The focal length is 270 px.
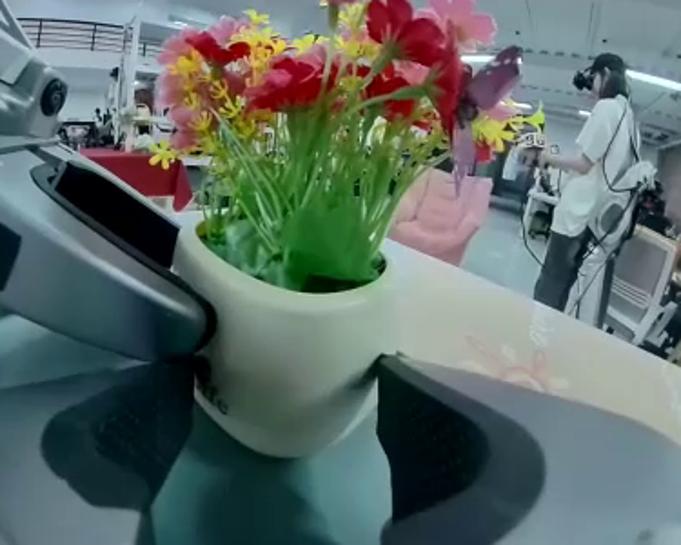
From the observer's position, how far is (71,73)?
3.800m

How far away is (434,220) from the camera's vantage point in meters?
2.022

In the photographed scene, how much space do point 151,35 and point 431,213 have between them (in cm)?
284.9

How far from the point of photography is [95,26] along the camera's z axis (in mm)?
3530

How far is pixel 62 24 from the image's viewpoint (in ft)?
9.309

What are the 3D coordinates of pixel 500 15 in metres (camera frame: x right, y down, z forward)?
(2.150, -2.964, 2.345)

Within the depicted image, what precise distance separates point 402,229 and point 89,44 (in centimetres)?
880.3

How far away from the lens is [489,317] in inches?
10.88

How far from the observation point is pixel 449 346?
0.732ft

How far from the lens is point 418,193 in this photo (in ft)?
7.071

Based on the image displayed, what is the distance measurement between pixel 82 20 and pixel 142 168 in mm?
7692

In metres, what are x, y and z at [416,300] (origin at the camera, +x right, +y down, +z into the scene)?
(0.077, 0.029, 0.282)

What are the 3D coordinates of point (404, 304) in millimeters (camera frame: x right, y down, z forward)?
(61, 31, 270)

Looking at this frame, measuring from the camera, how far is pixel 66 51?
333.1 cm

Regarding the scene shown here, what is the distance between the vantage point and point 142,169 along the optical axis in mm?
1225
